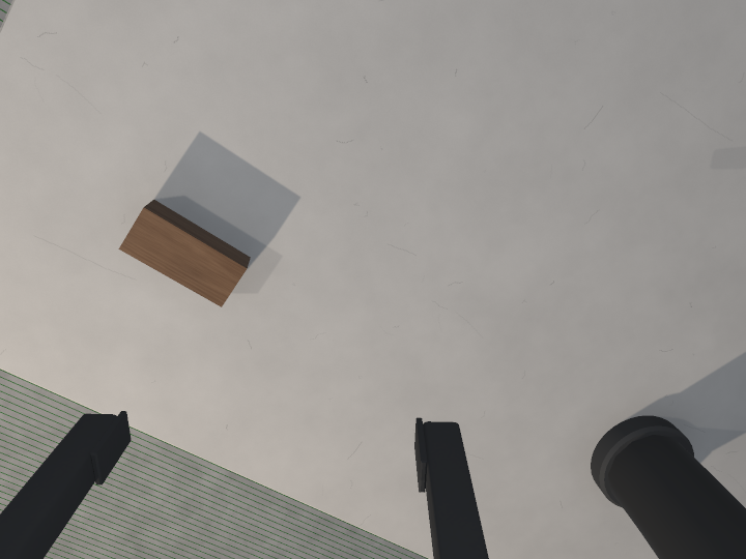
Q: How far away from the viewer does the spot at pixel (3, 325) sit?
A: ~42.8 cm
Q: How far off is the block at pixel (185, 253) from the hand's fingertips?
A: ~27.1 cm
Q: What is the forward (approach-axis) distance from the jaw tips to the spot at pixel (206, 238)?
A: ~26.2 cm
